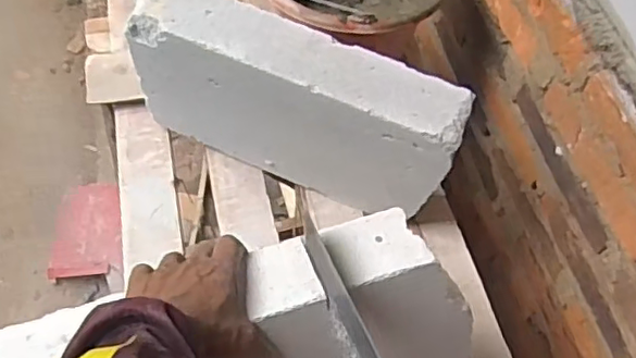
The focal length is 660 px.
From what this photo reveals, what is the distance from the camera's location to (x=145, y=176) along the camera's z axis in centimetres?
83.6

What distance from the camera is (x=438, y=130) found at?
63.4 cm

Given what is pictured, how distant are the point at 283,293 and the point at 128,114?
47.8 cm

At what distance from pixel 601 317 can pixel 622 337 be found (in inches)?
1.55

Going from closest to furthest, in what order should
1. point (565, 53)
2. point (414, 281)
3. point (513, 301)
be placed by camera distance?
point (414, 281) < point (565, 53) < point (513, 301)

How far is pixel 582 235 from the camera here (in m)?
0.76

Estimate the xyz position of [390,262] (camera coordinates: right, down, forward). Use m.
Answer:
(0.058, 0.067, 0.521)

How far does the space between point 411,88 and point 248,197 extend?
269mm

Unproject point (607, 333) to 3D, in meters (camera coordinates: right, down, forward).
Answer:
(0.333, 0.178, 0.743)

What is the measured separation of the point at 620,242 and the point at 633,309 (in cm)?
7.2

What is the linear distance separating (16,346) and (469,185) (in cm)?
79.2

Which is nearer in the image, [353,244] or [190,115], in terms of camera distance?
[353,244]

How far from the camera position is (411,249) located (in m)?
0.54

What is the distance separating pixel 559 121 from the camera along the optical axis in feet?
2.49

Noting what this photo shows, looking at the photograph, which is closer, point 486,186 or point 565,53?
point 565,53

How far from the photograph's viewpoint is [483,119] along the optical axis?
3.253 feet

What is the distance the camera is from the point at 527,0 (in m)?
0.78

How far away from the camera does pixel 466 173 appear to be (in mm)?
1107

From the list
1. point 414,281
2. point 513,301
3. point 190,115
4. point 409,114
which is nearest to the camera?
point 414,281

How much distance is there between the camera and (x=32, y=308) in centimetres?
231.7

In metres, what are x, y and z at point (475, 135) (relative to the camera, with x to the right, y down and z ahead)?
(0.250, -0.069, 1.033)

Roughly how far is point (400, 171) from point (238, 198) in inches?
8.99

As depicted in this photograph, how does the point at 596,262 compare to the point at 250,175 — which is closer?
the point at 596,262
